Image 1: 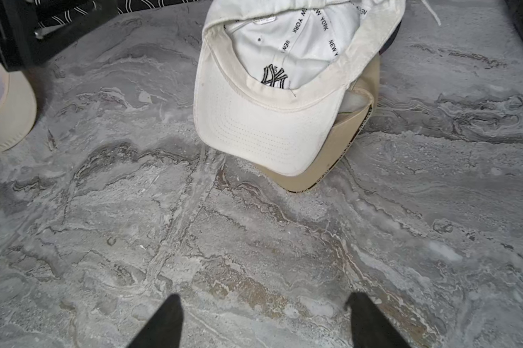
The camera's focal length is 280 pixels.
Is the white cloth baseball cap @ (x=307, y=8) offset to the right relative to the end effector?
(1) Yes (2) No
1
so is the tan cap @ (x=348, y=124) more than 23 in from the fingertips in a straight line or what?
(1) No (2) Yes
1
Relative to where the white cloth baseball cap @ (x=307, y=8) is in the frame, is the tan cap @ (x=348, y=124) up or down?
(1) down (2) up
1
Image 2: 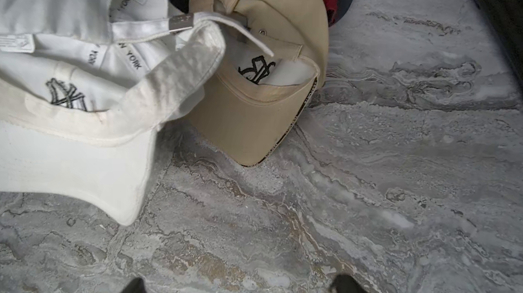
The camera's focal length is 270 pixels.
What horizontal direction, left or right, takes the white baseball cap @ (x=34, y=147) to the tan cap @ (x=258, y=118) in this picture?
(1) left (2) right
2
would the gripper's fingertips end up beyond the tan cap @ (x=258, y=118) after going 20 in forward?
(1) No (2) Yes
2
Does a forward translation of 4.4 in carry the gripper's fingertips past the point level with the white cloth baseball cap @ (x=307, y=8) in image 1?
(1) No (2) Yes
1
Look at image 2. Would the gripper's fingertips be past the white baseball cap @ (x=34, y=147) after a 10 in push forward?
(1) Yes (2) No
1
